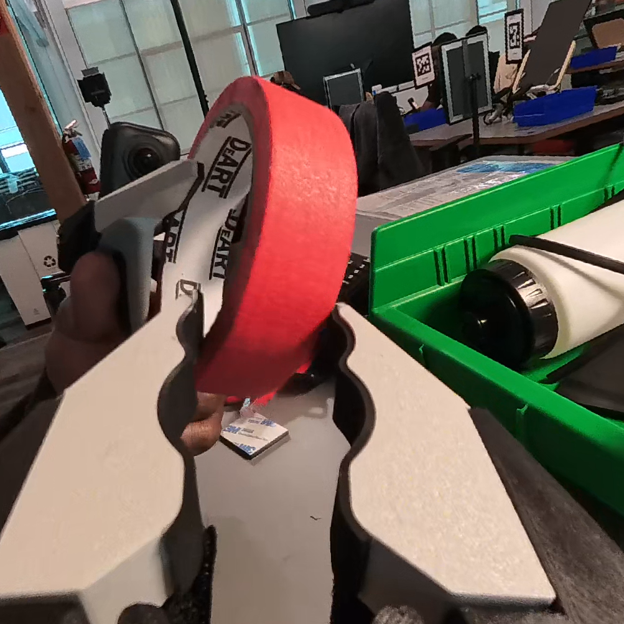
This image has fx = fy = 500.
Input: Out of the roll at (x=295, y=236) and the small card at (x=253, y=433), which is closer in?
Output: The roll.
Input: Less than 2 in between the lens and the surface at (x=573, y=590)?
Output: Nope.
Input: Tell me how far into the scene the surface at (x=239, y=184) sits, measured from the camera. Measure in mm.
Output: About 182 mm.
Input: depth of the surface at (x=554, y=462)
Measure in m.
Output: About 0.214 m.
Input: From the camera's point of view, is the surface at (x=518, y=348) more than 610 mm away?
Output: Nope.
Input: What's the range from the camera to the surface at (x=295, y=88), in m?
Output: About 4.821 m.
